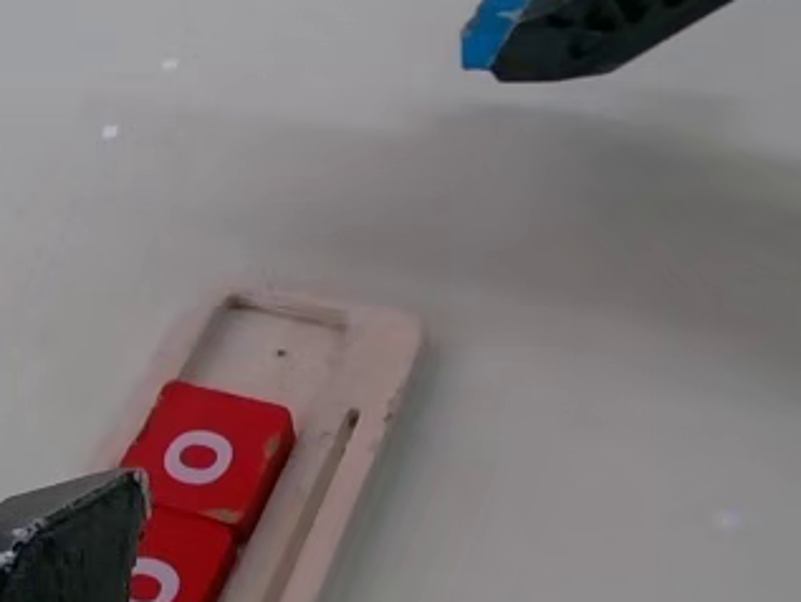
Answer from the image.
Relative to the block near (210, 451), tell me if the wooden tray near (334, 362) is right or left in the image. right
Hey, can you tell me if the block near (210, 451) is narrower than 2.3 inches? yes
